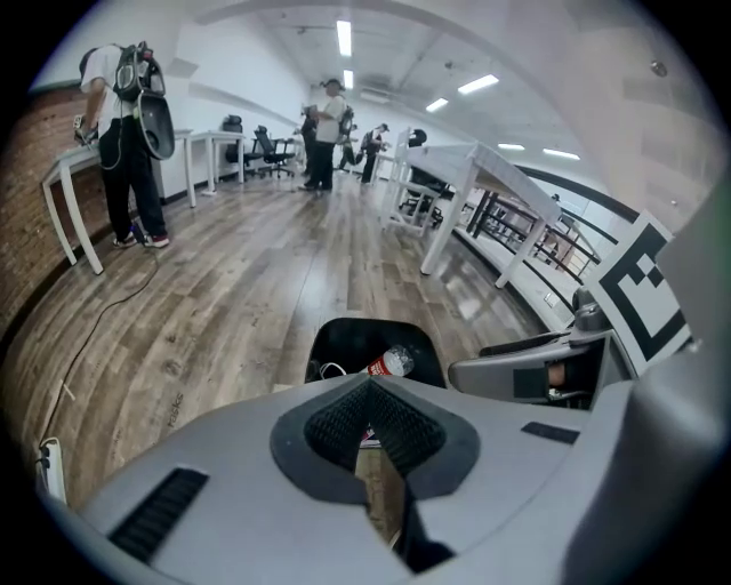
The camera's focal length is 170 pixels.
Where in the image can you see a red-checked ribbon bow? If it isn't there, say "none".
none

Is it the case that the point at (422, 192) lies farther from the camera than the point at (282, 345)? (Y/N)
Y

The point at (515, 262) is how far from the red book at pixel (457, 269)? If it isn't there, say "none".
none

Depth of the bin from the viewer? If it isn't there, say "none".
338 mm

